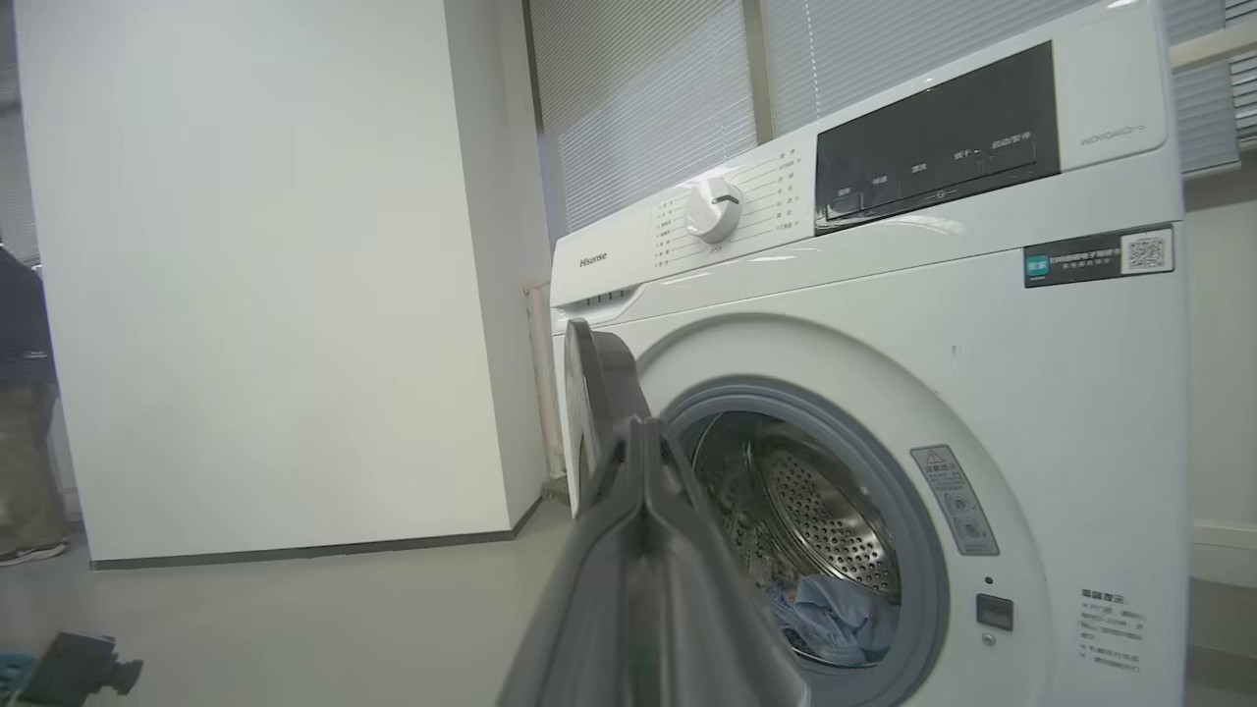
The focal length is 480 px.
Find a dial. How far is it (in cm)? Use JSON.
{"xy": [713, 204], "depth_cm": 39.1}
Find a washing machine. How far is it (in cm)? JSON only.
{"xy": [888, 300], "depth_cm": 31.1}
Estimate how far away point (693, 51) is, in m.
1.257
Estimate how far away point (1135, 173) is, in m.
0.223
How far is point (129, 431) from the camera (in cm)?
154.9
